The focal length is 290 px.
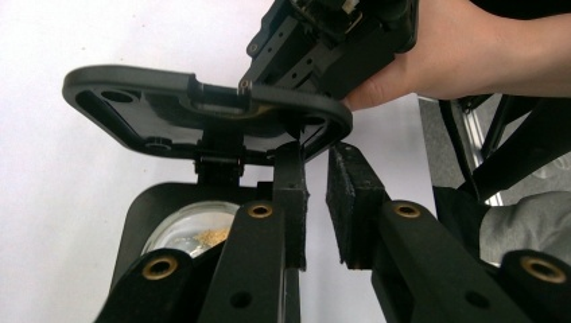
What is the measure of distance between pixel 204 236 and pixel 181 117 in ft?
0.146

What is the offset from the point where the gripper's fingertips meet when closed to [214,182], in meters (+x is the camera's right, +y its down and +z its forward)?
(-0.041, 0.007, 0.019)

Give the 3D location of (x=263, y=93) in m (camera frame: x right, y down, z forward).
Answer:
(-0.006, -0.017, 0.075)

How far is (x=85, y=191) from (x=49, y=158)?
3.7 centimetres

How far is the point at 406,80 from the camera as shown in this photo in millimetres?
158

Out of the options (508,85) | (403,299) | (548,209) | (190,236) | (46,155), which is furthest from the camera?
(548,209)

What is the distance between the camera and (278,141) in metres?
0.106

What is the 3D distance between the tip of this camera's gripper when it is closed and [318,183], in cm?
13.2

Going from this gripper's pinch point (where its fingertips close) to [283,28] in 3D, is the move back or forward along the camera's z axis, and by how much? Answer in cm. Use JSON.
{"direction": "forward", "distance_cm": 5.4}

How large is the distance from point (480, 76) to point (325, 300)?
0.564ft

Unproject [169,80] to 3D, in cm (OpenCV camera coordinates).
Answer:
(-2.8, -1.9, 6.9)

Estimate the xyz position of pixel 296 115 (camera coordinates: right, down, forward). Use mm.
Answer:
(3, -13, 82)

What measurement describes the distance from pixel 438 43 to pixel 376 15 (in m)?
0.051

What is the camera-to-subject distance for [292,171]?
8.7 cm

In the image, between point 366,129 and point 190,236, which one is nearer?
point 190,236

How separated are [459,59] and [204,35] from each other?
0.750 feet

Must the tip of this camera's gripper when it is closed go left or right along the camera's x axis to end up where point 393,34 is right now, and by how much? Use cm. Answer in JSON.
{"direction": "right", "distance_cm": 3.8}

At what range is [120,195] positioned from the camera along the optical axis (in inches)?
8.00

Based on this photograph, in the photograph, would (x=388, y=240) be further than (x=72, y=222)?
No

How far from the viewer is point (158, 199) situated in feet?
0.418

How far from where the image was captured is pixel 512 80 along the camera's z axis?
173 millimetres

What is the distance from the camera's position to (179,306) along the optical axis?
52 mm

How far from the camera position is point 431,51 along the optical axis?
15.3cm

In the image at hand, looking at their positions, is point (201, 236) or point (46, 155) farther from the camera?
point (46, 155)

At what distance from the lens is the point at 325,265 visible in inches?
8.38

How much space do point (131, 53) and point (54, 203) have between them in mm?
143

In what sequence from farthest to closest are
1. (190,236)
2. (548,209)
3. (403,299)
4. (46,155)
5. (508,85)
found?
(548,209), (46,155), (508,85), (190,236), (403,299)
